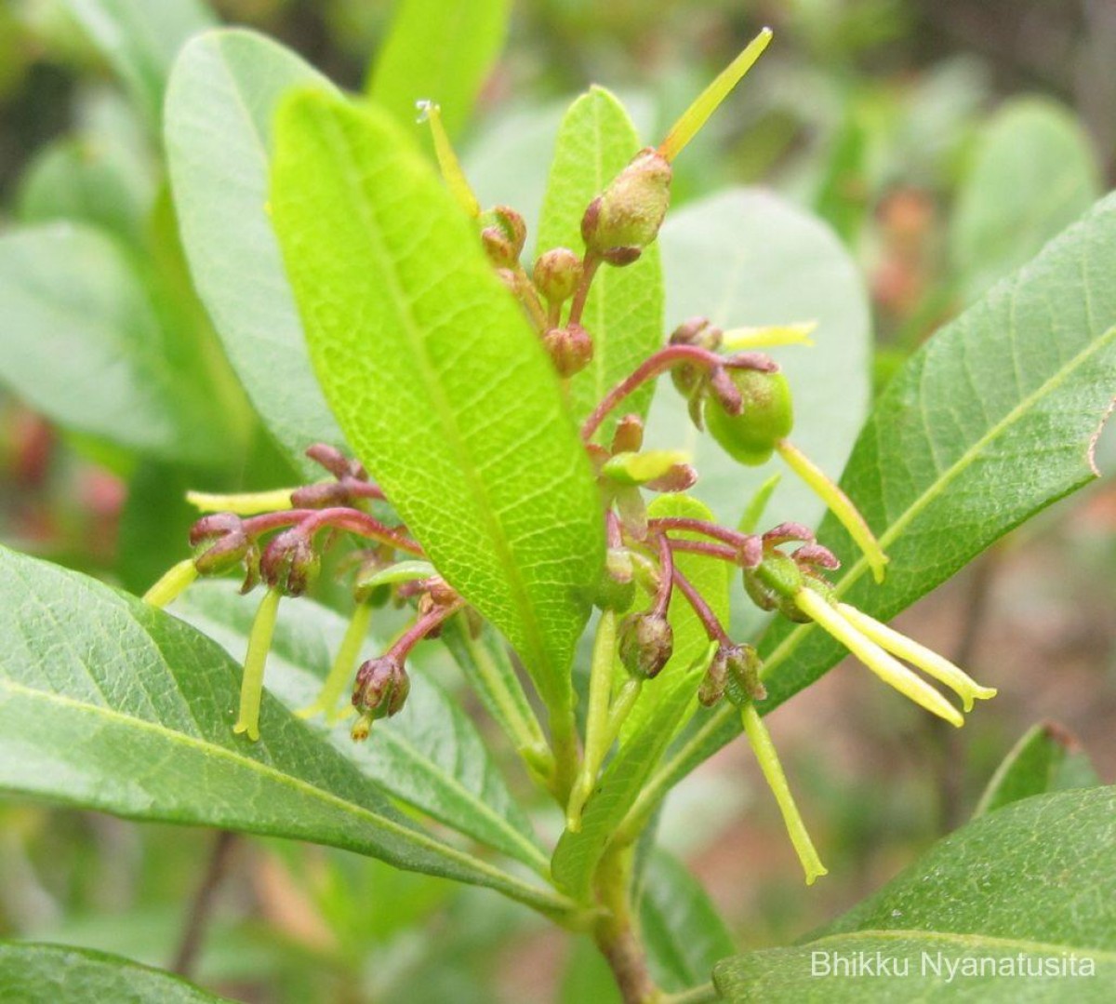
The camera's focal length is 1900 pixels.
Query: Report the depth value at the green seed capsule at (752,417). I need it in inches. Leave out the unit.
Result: 3.2
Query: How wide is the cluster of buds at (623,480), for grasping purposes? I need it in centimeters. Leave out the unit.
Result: 3.0
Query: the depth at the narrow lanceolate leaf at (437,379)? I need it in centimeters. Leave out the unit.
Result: 7.2
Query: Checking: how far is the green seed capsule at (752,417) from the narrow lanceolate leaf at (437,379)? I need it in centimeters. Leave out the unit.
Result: 1.5
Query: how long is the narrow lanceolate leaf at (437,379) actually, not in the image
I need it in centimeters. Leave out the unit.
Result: 2.5
